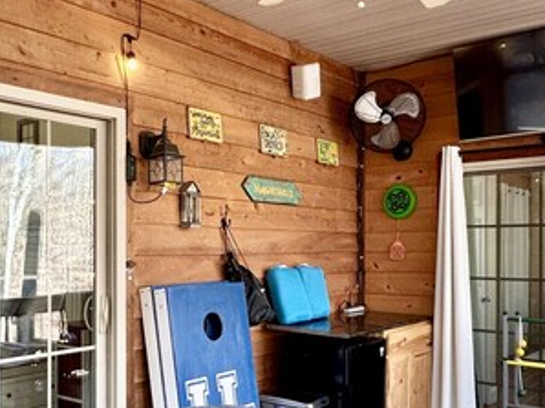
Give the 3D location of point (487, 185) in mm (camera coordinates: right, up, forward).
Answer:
(1539, 117, 4584)

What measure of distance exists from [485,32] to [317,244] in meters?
1.76

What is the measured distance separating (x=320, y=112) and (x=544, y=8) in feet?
5.04

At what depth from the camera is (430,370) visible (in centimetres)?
438

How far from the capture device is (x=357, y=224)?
16.2 feet

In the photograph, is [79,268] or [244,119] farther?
[244,119]

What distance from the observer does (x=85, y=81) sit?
116 inches

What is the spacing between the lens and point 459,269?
14.1ft

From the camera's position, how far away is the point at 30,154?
2807mm

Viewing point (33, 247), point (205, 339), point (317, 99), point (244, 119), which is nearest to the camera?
point (33, 247)

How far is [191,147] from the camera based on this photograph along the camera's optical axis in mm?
3495

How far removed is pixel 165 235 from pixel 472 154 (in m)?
2.37

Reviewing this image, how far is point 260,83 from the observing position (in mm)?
4046

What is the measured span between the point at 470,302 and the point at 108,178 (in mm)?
2723

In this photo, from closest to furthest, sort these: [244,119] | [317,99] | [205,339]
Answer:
[205,339] → [244,119] → [317,99]

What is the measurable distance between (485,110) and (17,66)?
2975 mm

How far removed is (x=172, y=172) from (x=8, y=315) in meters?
1.09

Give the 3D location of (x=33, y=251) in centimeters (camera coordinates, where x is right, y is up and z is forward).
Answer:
(-112, -22, 278)

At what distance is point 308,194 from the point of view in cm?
439

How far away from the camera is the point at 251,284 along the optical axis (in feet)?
12.1

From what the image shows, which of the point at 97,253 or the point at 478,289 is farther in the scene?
the point at 478,289

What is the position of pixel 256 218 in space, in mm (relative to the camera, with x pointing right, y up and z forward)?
(-106, -101, 3901)

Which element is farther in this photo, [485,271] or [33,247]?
[485,271]
